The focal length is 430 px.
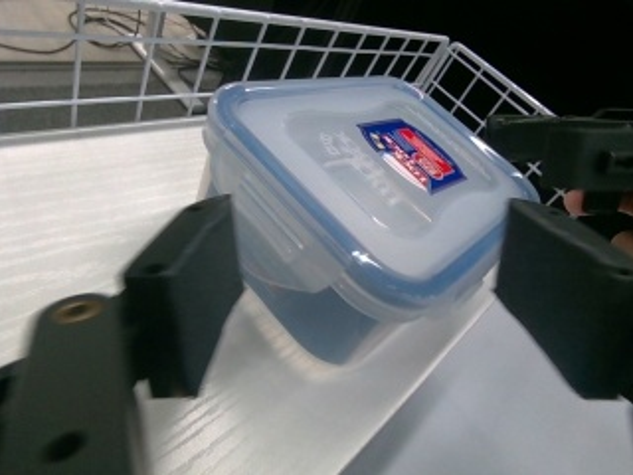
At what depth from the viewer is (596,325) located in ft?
0.242

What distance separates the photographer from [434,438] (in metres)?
0.378

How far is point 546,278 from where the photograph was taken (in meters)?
0.087

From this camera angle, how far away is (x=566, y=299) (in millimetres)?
82

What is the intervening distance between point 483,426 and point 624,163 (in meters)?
0.330

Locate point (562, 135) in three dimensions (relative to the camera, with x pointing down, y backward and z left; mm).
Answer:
(-40, -163, -97)

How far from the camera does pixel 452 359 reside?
453 millimetres

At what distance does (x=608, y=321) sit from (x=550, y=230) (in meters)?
0.022

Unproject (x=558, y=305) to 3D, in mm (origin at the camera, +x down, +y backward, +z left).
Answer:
(14, -84, -49)

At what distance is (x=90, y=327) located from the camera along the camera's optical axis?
0.230ft

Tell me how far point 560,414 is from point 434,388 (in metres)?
0.169

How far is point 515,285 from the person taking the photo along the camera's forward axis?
0.099m

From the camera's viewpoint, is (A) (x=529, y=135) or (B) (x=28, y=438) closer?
(B) (x=28, y=438)

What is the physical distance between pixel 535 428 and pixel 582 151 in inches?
14.98

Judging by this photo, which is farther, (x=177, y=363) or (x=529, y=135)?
(x=529, y=135)

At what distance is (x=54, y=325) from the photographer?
0.234ft

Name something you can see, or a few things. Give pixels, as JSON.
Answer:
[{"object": "white shelf", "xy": [40, 216]}, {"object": "white wire railing", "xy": [218, 50]}]

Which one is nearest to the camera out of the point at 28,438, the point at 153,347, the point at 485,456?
the point at 28,438
